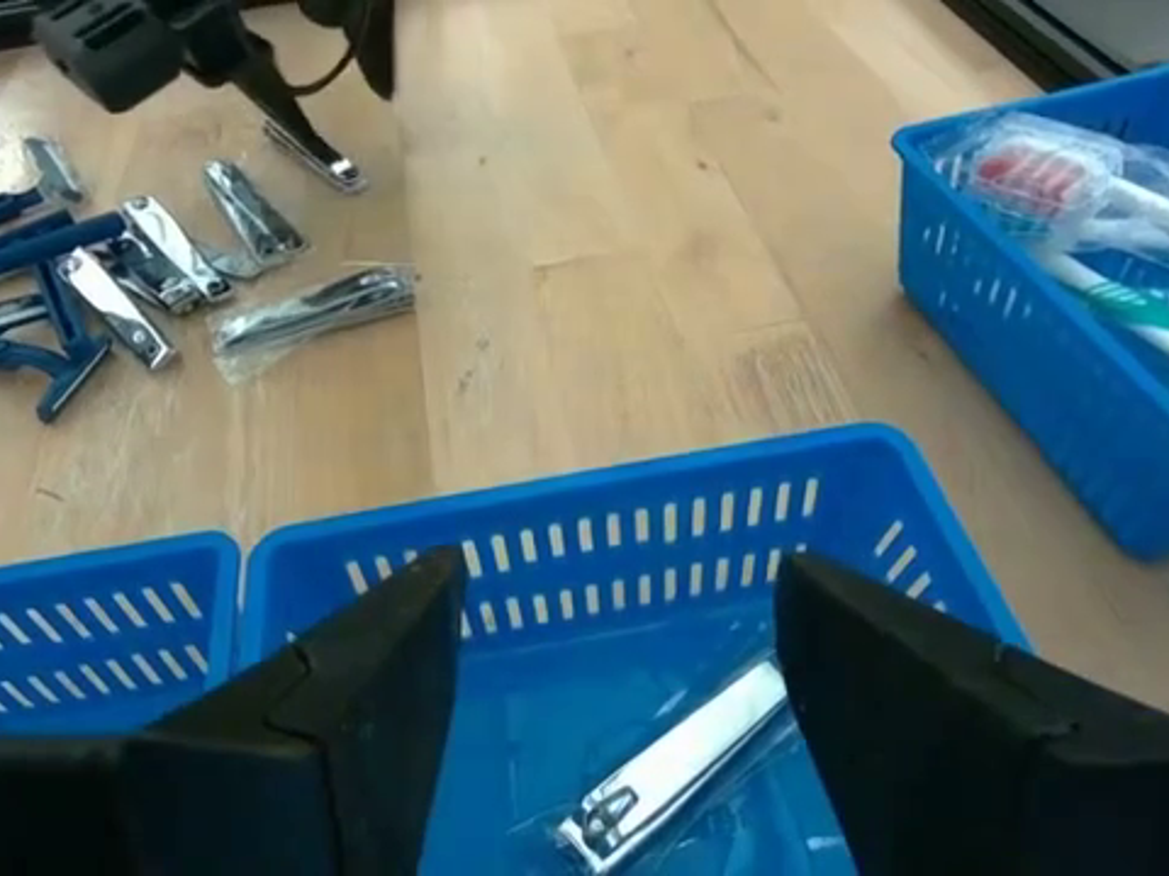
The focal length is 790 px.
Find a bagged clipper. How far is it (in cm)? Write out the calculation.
Location: (692, 748)
Edges: (654, 740), (699, 789)
Size in the image = √((699 - 654)² + (789 - 740)²) = 67 px
Physical size ≈ 1.4 cm
Depth = focal length × physical size / size in the image = 790 × 1.4 / 67 = 16.5 cm
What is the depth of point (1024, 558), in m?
0.220
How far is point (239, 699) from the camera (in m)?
0.064
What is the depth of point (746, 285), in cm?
30.0
